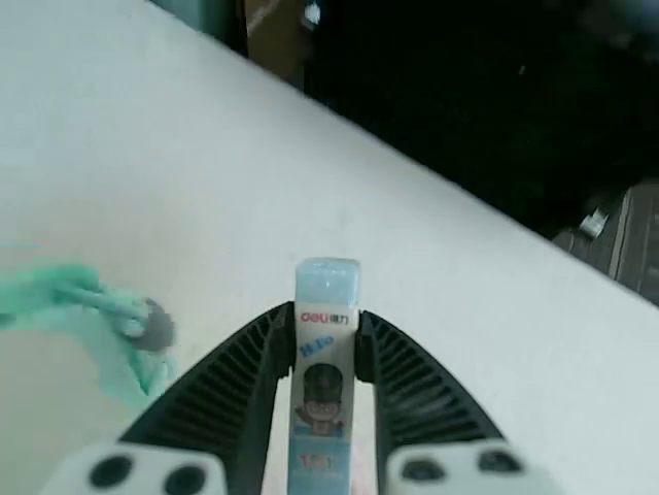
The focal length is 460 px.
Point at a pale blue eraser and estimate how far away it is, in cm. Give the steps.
Position in the image: (325, 356)
Edges: (292, 375), (353, 378)
Size in the image = √((353 - 292)² + (378 - 375)²) = 61 px
Actual size ≈ 1.7 cm
Distance from the camera = focal length × actual size / size in the image = 460 × 1.7 / 61 = 12.8 cm
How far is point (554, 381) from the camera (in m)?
0.386
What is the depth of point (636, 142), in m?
0.471
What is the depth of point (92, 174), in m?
0.362
